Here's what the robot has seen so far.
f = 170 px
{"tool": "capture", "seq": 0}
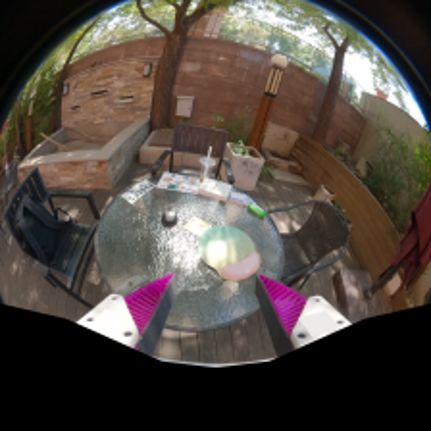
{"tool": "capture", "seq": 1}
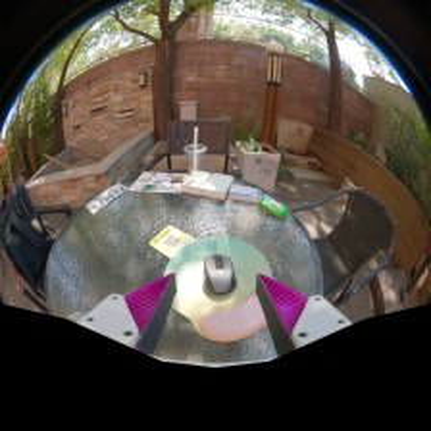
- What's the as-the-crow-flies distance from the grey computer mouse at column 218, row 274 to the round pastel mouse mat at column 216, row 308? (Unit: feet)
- 0.2 ft.
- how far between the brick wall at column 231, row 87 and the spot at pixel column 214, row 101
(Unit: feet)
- 1.5 ft.
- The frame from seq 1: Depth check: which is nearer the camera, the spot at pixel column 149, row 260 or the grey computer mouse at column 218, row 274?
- The grey computer mouse at column 218, row 274.
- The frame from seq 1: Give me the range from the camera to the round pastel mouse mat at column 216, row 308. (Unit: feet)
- 0.9 ft.
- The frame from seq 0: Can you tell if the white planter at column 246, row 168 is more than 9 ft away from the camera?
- No.
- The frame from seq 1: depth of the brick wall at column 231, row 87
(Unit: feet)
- 8.4 ft.
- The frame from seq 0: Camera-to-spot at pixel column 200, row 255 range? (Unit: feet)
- 1.9 ft.
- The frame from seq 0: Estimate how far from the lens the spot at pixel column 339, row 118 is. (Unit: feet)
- 9.6 ft.
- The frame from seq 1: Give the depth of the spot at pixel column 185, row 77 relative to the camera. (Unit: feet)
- 7.8 ft.
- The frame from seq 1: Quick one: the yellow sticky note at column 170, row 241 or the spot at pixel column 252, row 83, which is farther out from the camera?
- The spot at pixel column 252, row 83.
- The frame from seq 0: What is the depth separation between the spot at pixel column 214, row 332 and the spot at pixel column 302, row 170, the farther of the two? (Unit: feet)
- 7.6 ft.
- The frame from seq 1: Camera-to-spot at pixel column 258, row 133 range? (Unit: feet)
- 10.2 ft.
